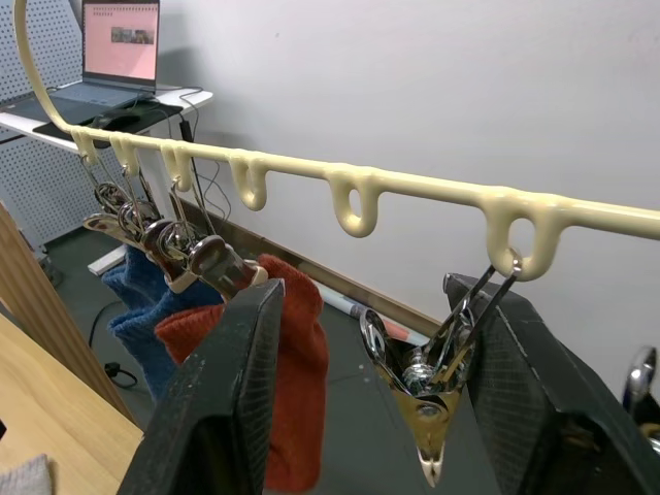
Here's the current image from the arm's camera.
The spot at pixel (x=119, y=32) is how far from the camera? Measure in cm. 109cm
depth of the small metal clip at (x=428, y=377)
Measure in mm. 85mm
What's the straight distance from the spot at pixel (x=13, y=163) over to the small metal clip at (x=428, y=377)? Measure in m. 1.65m
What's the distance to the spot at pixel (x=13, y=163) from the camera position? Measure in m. 1.31m
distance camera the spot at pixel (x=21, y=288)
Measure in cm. 43cm
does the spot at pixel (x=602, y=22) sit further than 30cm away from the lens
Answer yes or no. Yes
